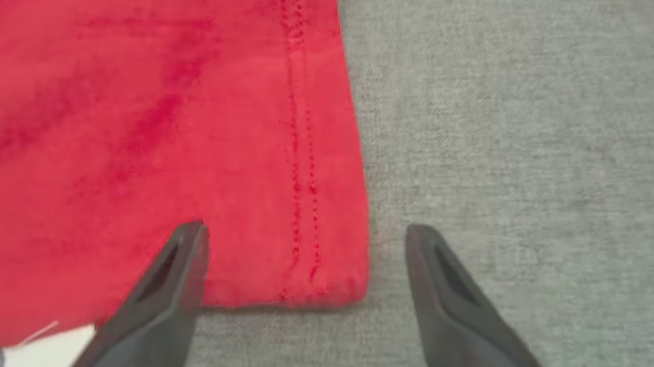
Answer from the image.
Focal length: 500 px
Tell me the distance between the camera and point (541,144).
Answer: It's 13.1 centimetres away.
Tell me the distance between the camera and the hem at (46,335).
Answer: It's 10.7 centimetres away.
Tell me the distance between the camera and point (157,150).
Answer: It's 12.9 centimetres away.
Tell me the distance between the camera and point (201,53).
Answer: It's 14.1 centimetres away.
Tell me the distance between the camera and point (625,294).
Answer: It's 11.1 centimetres away.
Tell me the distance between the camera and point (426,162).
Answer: It's 12.9 centimetres away.
